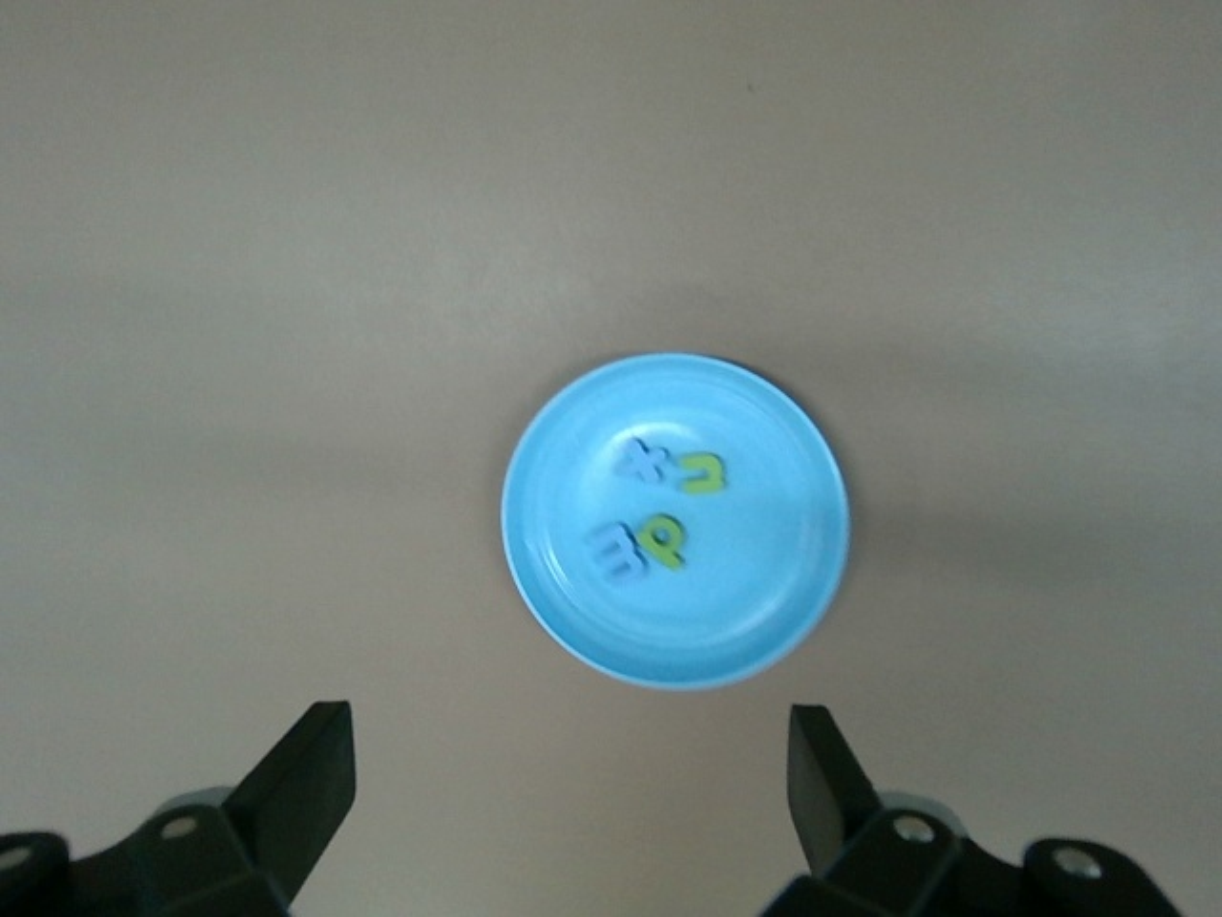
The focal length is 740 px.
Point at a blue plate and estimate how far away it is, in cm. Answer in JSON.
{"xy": [676, 505], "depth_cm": 44.5}
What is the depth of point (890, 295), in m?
0.41
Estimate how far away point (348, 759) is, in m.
0.15
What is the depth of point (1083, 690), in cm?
44.4
